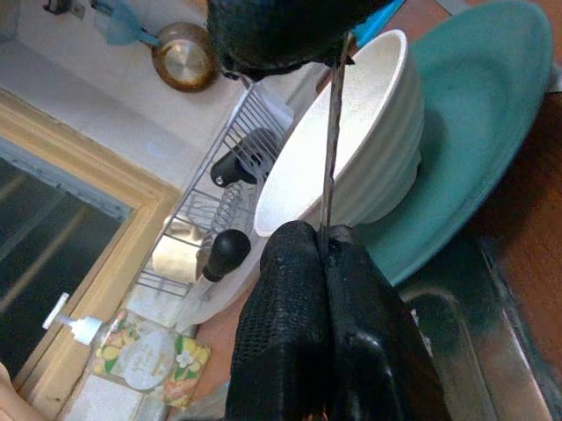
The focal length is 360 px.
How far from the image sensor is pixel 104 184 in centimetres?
75.2

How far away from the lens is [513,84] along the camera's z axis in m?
0.178

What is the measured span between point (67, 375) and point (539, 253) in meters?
0.554

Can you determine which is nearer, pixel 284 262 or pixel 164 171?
pixel 284 262

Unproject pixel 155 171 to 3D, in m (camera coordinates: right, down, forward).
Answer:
(-0.282, -0.091, 0.789)

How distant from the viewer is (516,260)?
152 millimetres

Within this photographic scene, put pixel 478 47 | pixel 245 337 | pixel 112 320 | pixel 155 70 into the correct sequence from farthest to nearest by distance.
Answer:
pixel 155 70
pixel 112 320
pixel 478 47
pixel 245 337

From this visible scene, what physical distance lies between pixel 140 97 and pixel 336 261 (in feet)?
2.894

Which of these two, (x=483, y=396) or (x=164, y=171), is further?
(x=164, y=171)

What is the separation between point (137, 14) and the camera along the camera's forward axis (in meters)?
0.702

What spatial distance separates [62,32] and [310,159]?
75.0cm

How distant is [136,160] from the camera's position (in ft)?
2.560

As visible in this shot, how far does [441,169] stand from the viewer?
21.4cm

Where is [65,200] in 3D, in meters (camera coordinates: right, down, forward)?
(-0.438, -0.025, 0.713)

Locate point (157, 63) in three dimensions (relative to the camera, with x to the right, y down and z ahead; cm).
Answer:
(-25.8, -30.9, 73.0)

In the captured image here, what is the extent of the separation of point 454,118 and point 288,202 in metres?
0.142

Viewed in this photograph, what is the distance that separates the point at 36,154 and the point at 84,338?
48.6 centimetres

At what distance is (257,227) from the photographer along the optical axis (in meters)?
0.279

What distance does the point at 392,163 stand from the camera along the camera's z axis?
0.179 meters

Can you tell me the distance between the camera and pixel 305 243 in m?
0.078

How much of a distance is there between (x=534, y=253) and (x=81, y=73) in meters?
0.936

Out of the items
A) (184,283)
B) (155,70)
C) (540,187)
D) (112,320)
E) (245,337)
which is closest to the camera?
(245,337)

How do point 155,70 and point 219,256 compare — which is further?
point 155,70
